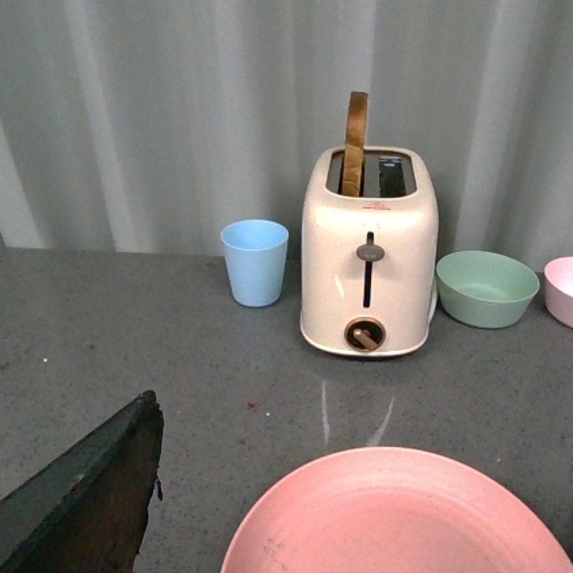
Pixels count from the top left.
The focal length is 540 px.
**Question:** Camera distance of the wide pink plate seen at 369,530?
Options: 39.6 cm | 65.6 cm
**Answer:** 39.6 cm

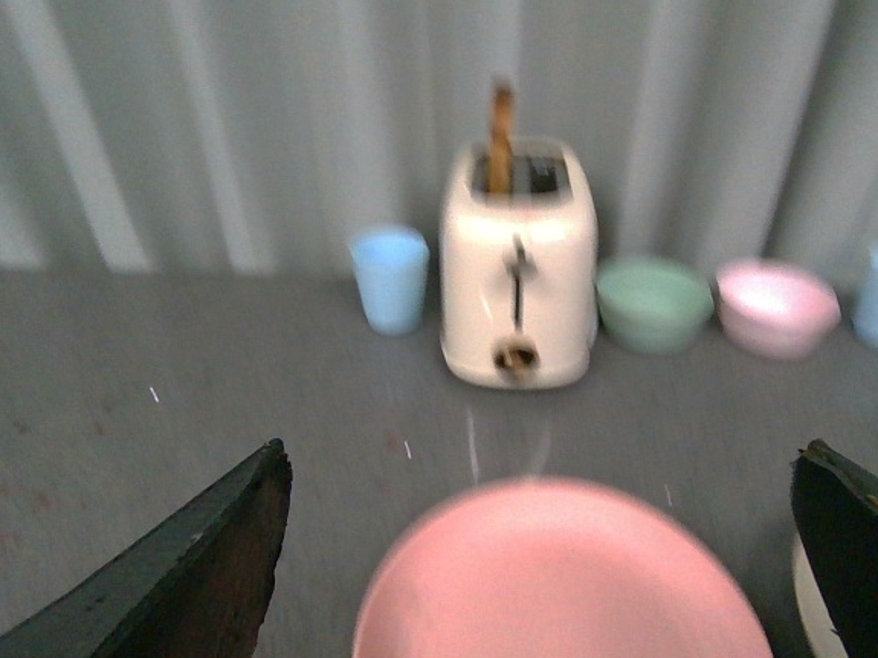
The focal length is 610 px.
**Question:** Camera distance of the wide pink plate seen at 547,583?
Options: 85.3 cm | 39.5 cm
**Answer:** 39.5 cm

